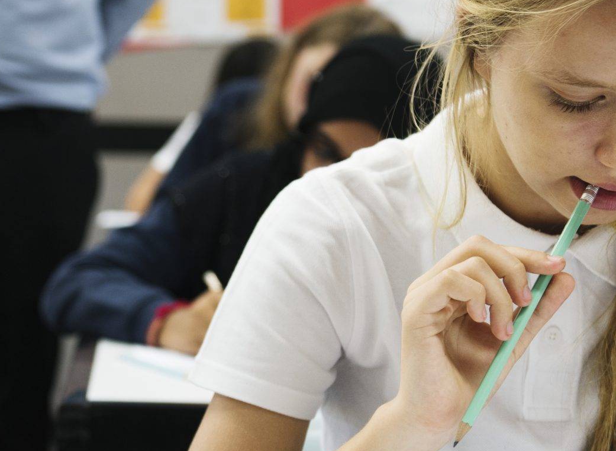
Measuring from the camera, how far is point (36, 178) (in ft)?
6.88

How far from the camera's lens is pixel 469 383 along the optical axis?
2.86ft

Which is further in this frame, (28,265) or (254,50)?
(254,50)

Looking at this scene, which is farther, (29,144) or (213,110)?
(213,110)

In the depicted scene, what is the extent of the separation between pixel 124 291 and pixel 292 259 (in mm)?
751

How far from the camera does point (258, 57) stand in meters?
3.33

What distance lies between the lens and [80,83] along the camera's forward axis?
2.19 metres

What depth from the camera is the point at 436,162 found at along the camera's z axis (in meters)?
1.02

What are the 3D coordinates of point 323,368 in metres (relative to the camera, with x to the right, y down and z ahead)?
(0.01, 0.11, 0.98)

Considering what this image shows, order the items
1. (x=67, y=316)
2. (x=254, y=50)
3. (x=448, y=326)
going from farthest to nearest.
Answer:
(x=254, y=50) > (x=67, y=316) > (x=448, y=326)

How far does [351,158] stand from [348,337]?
14cm

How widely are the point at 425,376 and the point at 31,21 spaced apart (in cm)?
148

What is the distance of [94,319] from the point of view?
166cm

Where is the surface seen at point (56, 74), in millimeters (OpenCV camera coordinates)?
(-425, -255, 2154)

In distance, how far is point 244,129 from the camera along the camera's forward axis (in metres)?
2.42

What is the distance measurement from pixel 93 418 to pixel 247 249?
1.20 ft

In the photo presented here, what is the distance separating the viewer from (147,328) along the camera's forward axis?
161 cm

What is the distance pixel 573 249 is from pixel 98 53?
55.9 inches

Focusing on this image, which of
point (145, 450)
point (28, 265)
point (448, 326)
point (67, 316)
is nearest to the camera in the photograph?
point (448, 326)

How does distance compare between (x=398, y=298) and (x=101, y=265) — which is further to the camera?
(x=101, y=265)

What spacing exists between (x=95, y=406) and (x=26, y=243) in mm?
851

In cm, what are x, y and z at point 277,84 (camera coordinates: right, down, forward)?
(-6, -26, 235)

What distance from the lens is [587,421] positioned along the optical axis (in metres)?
1.02
